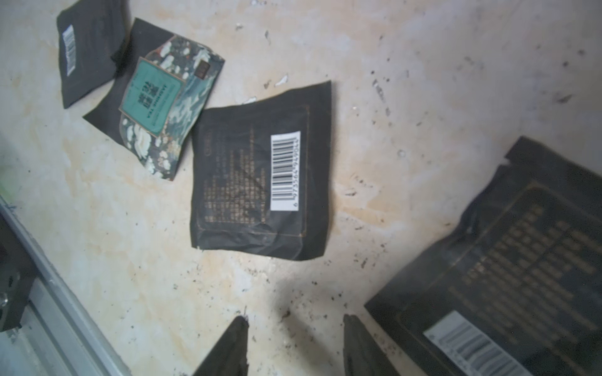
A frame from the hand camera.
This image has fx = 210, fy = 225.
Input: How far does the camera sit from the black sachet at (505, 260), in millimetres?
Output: Approx. 75 millimetres.
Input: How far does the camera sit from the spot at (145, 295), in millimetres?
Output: Approx. 145 millimetres.
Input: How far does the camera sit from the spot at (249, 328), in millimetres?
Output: Approx. 114 millimetres.
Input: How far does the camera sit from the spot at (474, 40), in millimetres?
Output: Approx. 81 millimetres.
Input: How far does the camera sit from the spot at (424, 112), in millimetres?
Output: Approx. 87 millimetres.
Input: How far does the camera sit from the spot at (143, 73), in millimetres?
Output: Approx. 140 millimetres.
